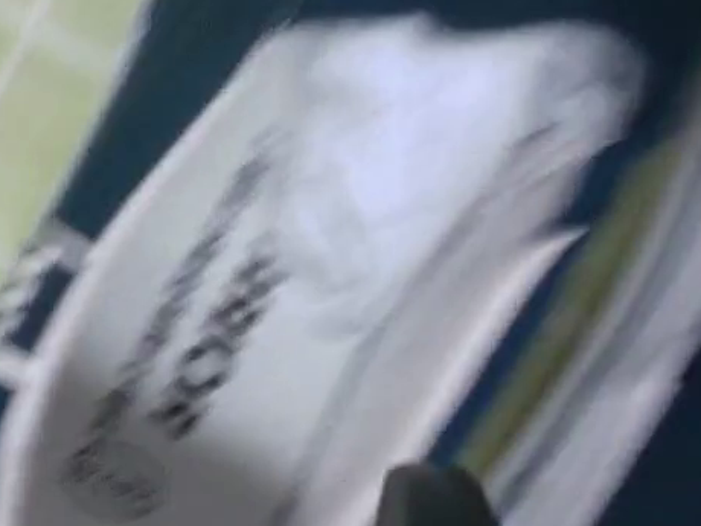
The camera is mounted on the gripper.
closer to camera: the point at <296, 323> or the point at <392, 9>?
the point at <392, 9>

closer to camera: the point at <358, 38> or the point at <639, 26>?
the point at <639, 26>

i need the depth for the point at <531, 342>
roughly 8.0 inches

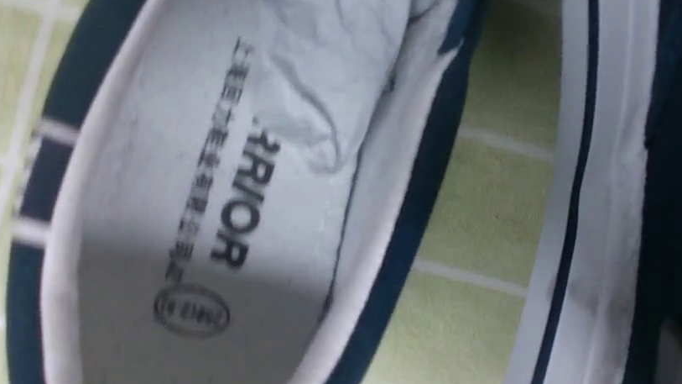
closer to camera: the point at <96, 117> or the point at <325, 142>?
the point at <96, 117>

closer to camera: the point at <498, 155> or the point at <84, 69>?
the point at <84, 69>

i need the depth for the point at <347, 207>
roughly 6.9 inches

